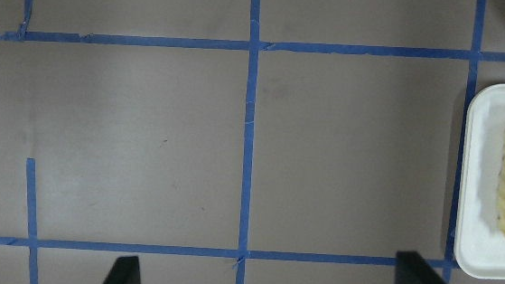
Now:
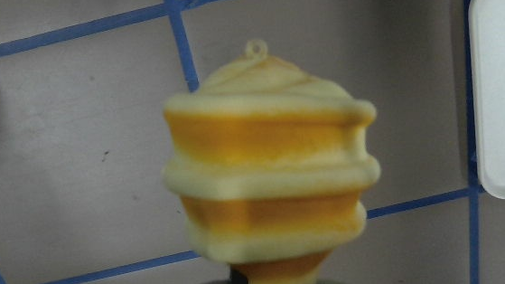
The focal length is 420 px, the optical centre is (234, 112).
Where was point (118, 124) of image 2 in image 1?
[183, 120]
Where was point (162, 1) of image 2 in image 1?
[248, 39]
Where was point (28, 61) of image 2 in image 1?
[137, 53]
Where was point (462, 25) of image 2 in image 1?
[460, 121]
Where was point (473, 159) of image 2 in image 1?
[452, 235]
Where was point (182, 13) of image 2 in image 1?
[259, 51]
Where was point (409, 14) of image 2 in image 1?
[423, 101]
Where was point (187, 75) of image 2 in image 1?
[248, 98]
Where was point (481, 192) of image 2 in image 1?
[455, 266]
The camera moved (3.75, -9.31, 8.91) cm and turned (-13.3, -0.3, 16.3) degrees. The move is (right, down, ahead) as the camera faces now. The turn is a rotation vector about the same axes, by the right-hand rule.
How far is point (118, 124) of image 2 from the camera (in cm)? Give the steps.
In image 1: (183, 120)
Lens distortion: small
With the camera's turn undone = (183, 120) rotated by (13.3, 0.3, -16.3) degrees = (175, 37)
Parallax in y = 37 - 124 = -87 px
Pixels from centre = 37 - 112 = -75 px
Depth = (focal length × move down - pixels from centre × move ahead) / parallax = (420 × (-9.31) - (-75) × 8.91) / (-87) = (-3910.2 - (-668.25)) / (-87) = -3241.95 / (-87) = 37.3 cm
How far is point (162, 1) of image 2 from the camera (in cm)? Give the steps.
In image 1: (248, 39)
Lens distortion: small
With the camera's turn undone = (248, 39) rotated by (13.3, 0.3, -16.3) degrees = (214, -68)
Parallax in y = -68 - 1 = -69 px
Pixels from centre = -68 - 112 = -180 px
Depth = (focal length × move down - pixels from centre × move ahead) / parallax = (420 × (-9.31) - (-180) × 8.91) / (-69) = (-3910.2 - (-1603.8)) / (-69) = -2306.4 / (-69) = 33.4 cm
